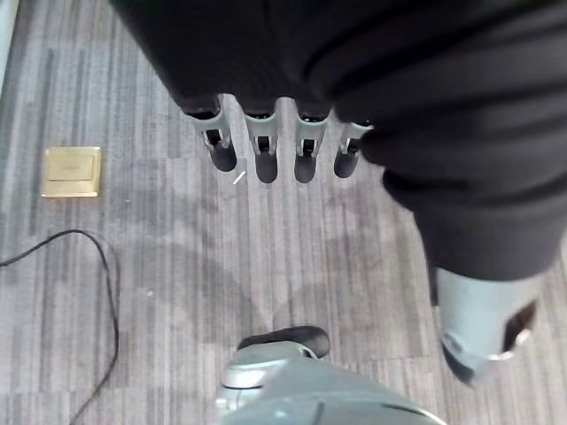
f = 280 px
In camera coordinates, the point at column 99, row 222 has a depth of 0.588 m.
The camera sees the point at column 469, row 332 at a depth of 0.093 m.
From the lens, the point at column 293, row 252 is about 0.605 m away.
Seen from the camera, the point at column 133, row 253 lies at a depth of 0.587 m.
